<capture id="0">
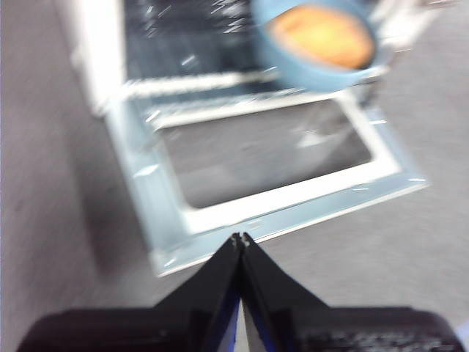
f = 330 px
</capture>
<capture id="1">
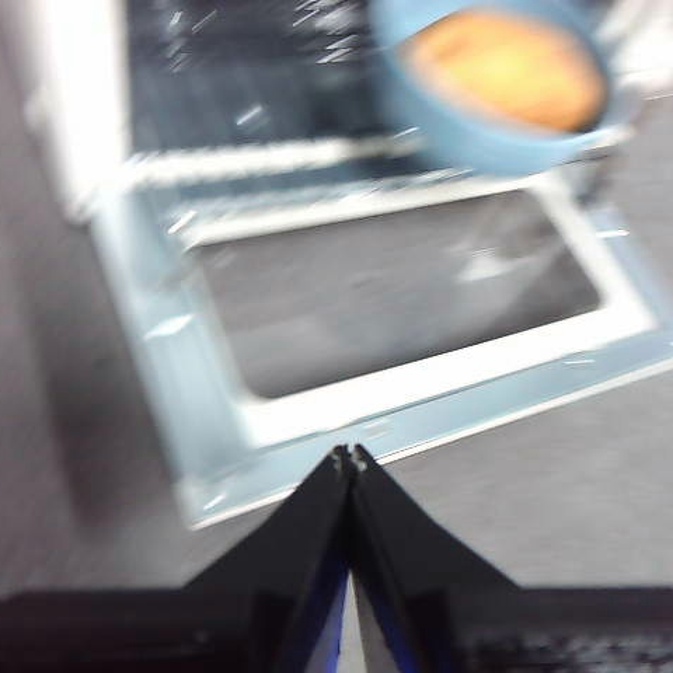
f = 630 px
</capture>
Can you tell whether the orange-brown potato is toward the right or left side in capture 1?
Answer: right
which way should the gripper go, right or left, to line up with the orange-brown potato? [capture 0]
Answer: right
